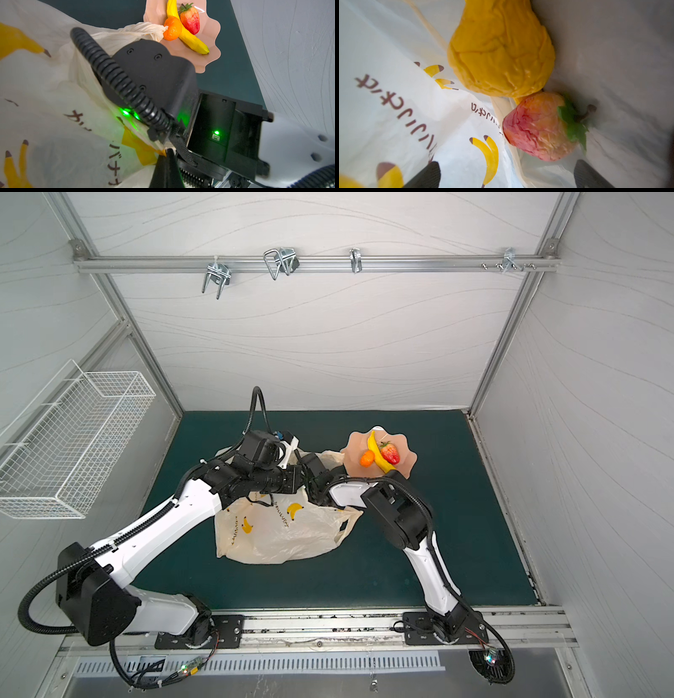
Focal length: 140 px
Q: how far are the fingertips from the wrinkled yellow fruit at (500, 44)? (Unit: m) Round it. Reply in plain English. 0.08 meters from the fingertips.
